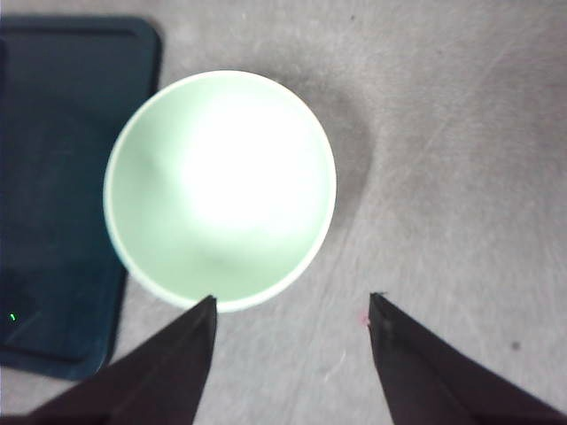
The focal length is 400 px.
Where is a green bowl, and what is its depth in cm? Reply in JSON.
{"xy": [221, 177], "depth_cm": 28.9}
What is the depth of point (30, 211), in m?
0.30
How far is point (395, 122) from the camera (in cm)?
26.9
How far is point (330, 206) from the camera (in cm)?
21.6
